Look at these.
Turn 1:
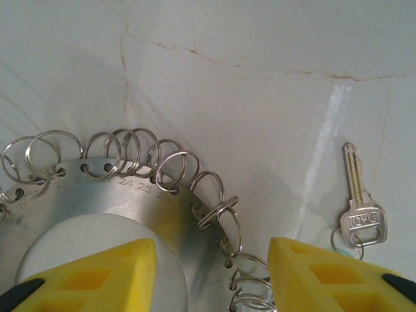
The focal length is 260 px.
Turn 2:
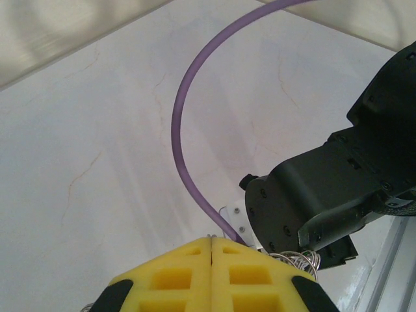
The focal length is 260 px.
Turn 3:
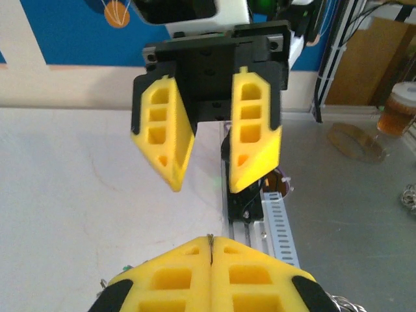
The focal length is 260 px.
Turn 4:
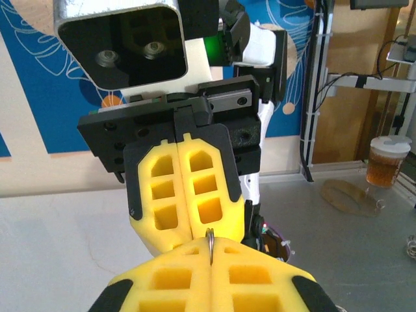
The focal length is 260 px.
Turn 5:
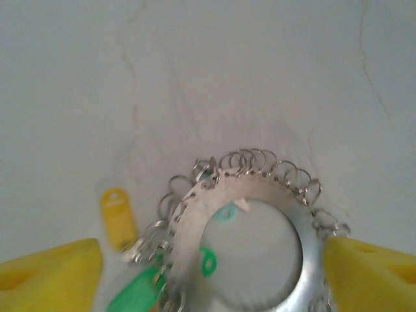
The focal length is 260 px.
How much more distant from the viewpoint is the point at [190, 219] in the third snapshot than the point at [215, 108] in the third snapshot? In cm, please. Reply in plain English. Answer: Roughly 31.2 cm.
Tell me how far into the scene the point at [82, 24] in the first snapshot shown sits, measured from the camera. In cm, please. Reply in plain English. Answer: Somewhere near 12.3 cm.
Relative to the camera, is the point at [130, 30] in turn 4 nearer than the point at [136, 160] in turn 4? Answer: Yes.
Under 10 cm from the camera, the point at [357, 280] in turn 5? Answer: Yes.
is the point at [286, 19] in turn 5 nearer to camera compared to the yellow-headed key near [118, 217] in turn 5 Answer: No.
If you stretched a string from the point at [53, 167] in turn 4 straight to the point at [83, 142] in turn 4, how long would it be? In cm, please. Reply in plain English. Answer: About 13.8 cm, straight-line.
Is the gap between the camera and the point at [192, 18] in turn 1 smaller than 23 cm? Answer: Yes.
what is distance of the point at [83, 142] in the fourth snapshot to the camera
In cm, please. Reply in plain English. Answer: Its depth is about 76.3 cm.
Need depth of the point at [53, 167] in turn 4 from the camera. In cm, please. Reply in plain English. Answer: About 79.5 cm from the camera.
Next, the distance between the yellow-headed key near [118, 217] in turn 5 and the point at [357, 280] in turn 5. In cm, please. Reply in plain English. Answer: Straight line: 16.8 cm.
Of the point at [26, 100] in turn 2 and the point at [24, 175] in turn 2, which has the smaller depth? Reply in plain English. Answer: The point at [24, 175] in turn 2 is in front.
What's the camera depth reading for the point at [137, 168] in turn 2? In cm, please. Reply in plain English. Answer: Estimated at 41.3 cm.
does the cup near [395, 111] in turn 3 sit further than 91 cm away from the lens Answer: No.
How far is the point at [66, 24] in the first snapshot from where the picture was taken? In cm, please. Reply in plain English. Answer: I'd say 12.3 cm.
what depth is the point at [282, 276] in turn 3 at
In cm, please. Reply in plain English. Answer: The point at [282, 276] in turn 3 sits about 6.4 cm away.
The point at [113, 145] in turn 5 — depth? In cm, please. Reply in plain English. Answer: Close to 21.3 cm.
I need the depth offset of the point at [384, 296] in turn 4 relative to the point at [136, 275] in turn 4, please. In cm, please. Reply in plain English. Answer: by 38.4 cm
